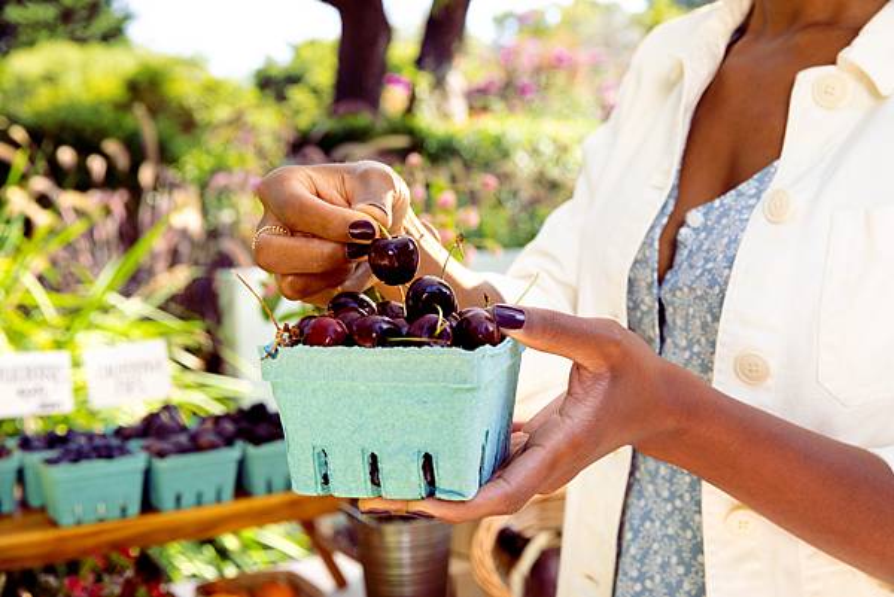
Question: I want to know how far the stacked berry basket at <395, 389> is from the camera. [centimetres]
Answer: 82.1

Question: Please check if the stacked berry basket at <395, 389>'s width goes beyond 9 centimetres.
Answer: Yes

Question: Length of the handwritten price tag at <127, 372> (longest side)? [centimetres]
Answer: 8.5

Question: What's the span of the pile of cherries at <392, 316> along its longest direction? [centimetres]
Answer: 11.0

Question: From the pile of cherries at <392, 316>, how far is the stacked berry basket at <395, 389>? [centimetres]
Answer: 7.3

